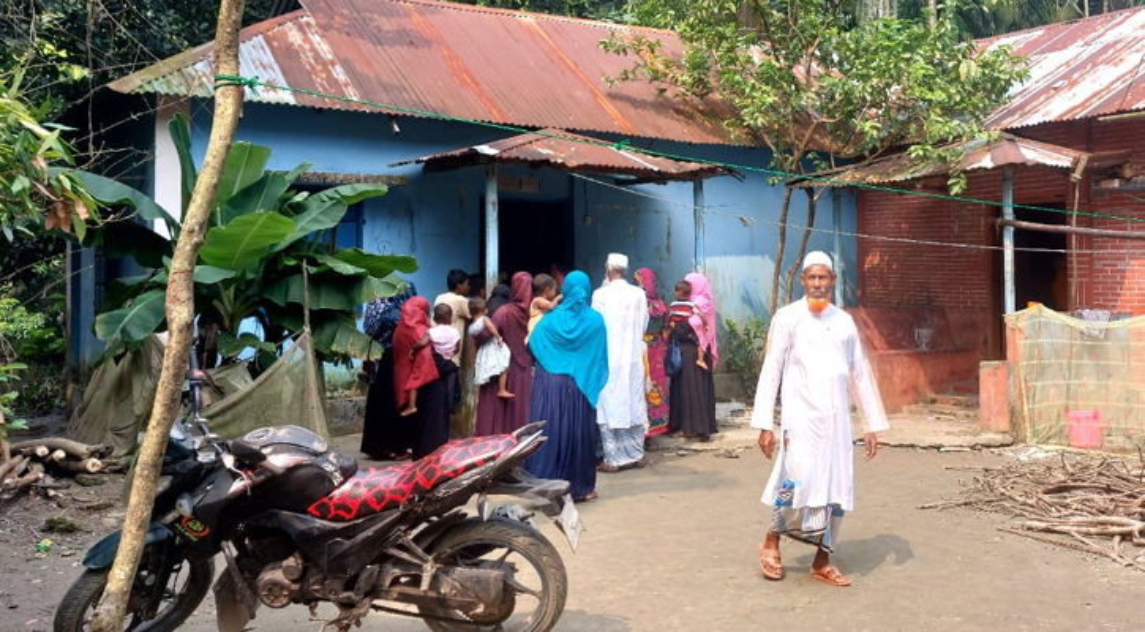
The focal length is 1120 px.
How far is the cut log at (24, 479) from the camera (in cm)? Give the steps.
Endpoints: (0, 482), (44, 474)
Physical size ≈ 31.1 cm
Apparent size = sqrt((44 - 0)^2 + (482 - 474)^2) = 45 px
Distance from the camera = focal length * physical size / apparent size = 1120 * 31.1 / 45 = 774.0 cm
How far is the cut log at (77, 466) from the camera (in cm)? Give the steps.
Endpoints: (57, 465), (103, 465)
Physical size ≈ 34.2 cm
Apparent size = 103 - 57 = 46 px
Distance from the camera = focal length * physical size / apparent size = 1120 * 34.2 / 46 = 832.7 cm
